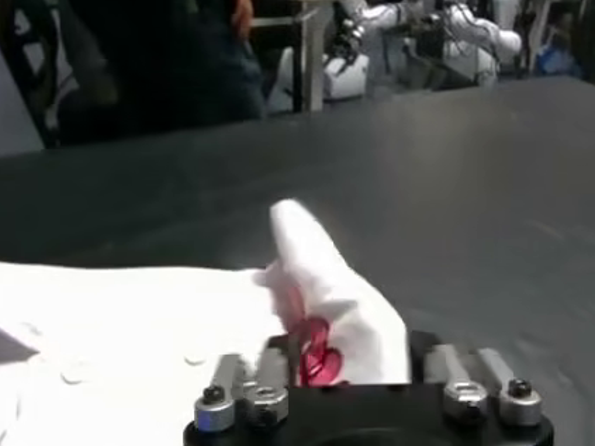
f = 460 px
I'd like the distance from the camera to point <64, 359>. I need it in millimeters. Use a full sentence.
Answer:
Measured from the camera, point <64, 359> is 259 millimeters away.
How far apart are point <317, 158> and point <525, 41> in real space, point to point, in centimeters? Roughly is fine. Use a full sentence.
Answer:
distance from point <317, 158> to point <525, 41> is roughly 392 centimeters
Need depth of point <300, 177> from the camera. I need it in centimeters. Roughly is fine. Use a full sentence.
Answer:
The range from the camera to point <300, 177> is 43 centimeters.
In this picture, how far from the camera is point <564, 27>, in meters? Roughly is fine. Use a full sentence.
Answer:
From the lens, point <564, 27> is about 3.41 meters away.
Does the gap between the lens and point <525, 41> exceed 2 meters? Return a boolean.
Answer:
true
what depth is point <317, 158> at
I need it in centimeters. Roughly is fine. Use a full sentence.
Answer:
Along the camera's viewing axis, point <317, 158> is 47 centimeters out.
